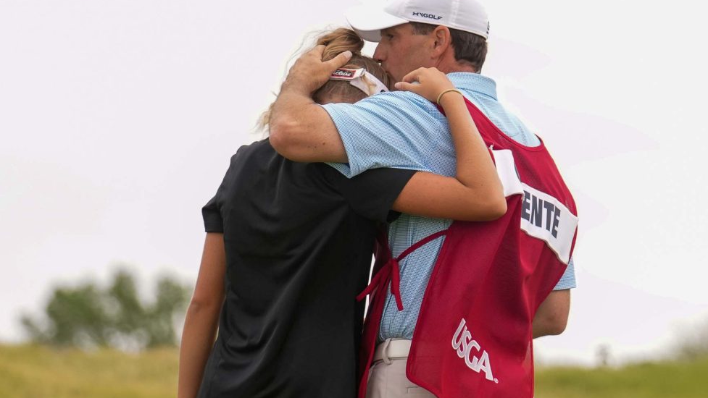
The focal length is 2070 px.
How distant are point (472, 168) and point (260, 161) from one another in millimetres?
964

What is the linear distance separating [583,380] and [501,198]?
49.2 metres

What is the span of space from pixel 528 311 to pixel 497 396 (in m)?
0.45

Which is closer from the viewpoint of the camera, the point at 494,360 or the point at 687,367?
the point at 494,360

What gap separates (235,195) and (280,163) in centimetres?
24

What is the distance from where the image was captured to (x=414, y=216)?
7.67 metres

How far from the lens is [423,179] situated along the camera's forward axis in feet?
24.1

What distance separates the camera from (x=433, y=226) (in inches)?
300

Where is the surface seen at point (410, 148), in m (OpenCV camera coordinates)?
(0.20, -0.18, 7.48)

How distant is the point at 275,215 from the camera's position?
24.9 ft

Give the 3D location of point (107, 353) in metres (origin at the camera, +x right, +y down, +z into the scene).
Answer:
(-6.20, 3.89, 51.95)

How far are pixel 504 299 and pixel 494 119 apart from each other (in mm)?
883

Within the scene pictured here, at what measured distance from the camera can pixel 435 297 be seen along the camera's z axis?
24.2 feet

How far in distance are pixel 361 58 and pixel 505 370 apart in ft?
4.92

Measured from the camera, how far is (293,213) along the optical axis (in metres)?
7.51

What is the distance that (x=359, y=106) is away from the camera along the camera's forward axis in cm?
750

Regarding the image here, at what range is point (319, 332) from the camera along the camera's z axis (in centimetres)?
748

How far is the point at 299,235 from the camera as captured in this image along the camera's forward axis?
7.55 metres

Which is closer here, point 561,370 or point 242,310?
point 242,310

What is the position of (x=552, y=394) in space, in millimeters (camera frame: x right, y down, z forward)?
(5218, 5132, 54280)

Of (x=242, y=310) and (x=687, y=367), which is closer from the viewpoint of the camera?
(x=242, y=310)
